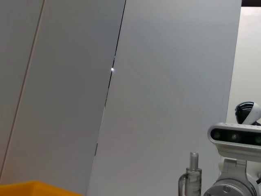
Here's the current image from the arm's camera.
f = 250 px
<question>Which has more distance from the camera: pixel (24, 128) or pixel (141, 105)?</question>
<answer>pixel (141, 105)</answer>
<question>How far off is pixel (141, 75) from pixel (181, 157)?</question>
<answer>approximately 0.298 m</answer>
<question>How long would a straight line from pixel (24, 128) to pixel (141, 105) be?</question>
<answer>approximately 0.410 m</answer>
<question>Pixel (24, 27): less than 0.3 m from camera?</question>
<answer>no</answer>
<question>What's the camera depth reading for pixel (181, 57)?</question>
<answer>approximately 0.819 m</answer>
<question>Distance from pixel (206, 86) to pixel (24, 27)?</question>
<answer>approximately 0.543 m</answer>
